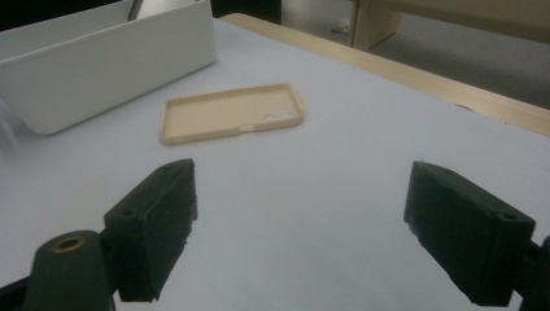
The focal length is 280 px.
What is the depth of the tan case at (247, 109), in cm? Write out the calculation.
Physical size ≈ 17.0 cm
Edges: (161, 123), (300, 102)
Apparent size = √((300 − 161)² + (123 − 102)²) = 141 px
Depth = focal length × physical size / apparent size = 280 × 17.0 / 141 = 33.8 cm
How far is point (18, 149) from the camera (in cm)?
31.9
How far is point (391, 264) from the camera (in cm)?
20.6
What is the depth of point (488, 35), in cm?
202.6
